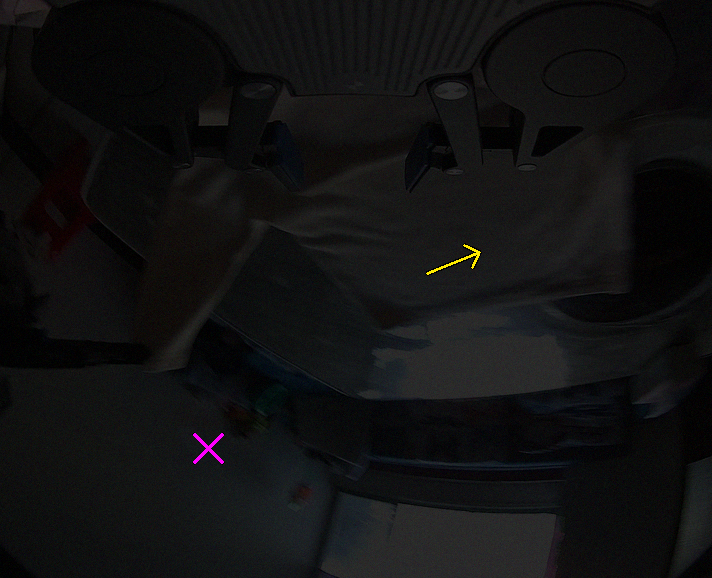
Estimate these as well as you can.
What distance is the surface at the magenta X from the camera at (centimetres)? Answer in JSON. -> {"result_cm": 189.1}
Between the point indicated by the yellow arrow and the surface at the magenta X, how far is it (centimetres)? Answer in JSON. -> {"result_cm": 234.0}
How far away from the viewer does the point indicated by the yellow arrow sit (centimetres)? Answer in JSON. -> {"result_cm": 27.3}
